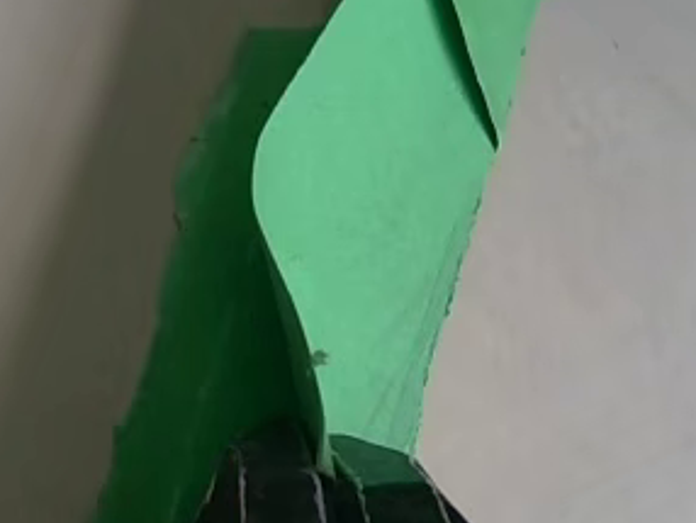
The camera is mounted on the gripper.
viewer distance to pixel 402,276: 12.4 cm.
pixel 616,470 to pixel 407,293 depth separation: 2.3 cm.
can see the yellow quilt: Nope.
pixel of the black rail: Not visible.
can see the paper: Yep.
